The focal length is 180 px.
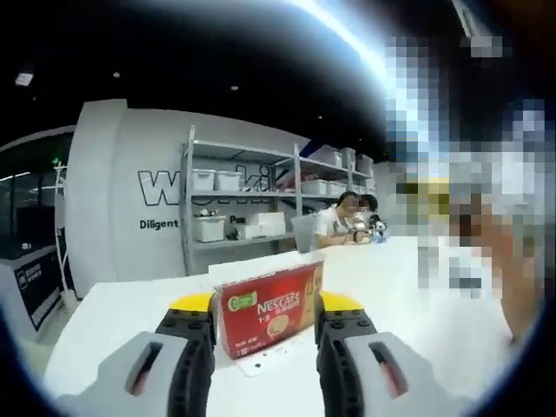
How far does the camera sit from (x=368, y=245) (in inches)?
47.98

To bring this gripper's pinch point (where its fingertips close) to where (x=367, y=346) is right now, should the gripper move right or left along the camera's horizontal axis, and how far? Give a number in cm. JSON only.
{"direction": "right", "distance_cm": 4.0}

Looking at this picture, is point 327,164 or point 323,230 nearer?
point 323,230

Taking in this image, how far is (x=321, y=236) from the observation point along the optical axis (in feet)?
4.74

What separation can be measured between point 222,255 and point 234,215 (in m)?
0.62

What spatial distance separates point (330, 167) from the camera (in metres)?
3.11

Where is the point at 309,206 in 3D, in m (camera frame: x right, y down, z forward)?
(0.680, -0.082, 3.364)

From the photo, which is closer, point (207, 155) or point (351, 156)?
point (207, 155)

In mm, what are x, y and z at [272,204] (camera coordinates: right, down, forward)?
(-8, -101, 3038)

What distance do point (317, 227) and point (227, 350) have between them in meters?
1.34

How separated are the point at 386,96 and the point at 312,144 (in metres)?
2.04

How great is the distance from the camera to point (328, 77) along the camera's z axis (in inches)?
70.58

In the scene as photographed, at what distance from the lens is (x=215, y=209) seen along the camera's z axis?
246.9 cm

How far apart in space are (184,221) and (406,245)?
7.732 ft

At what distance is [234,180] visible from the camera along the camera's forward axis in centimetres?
208.5

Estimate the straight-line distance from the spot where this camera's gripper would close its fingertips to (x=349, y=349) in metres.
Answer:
0.08

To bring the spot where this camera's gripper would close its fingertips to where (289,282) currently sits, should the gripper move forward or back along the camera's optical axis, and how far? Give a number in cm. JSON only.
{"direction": "forward", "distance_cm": 21.6}

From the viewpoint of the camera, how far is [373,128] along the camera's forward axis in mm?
3027

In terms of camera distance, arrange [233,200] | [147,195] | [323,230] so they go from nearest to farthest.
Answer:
[323,230]
[147,195]
[233,200]

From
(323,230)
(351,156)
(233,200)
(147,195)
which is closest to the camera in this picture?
(323,230)

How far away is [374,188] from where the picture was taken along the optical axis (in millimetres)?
4446

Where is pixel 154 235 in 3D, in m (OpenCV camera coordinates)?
(-1.499, 0.317, 1.971)

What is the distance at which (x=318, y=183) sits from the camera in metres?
2.91

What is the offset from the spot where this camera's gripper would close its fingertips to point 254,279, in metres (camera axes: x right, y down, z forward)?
(-0.029, 0.066, 0.173)

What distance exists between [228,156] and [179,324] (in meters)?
2.50

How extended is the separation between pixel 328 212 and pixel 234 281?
1424 millimetres

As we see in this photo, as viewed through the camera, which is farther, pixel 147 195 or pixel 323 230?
pixel 147 195
